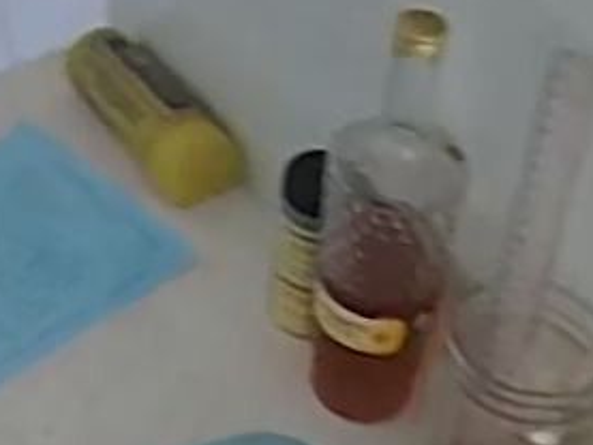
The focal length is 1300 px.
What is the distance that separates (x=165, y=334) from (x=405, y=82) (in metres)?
0.25

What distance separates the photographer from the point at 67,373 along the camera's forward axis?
0.87 metres

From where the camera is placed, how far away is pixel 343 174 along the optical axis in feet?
2.52

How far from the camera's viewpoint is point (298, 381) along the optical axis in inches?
34.85

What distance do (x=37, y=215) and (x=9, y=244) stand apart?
0.03 metres

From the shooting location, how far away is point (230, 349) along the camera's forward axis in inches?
35.25

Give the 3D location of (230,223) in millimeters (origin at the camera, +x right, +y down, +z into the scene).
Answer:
(-49, 1, 957)

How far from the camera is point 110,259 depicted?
92.1 centimetres

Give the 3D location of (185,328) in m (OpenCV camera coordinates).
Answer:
(-0.077, 0.073, 0.900)

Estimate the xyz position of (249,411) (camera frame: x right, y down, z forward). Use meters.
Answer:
(-0.031, 0.123, 0.860)

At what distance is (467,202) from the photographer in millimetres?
774

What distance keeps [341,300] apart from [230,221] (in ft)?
0.63

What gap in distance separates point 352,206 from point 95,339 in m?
0.24

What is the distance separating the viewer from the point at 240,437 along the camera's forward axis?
839 millimetres

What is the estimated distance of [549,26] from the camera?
2.219 feet

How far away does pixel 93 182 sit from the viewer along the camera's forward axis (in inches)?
38.68

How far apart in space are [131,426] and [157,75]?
1.035 feet
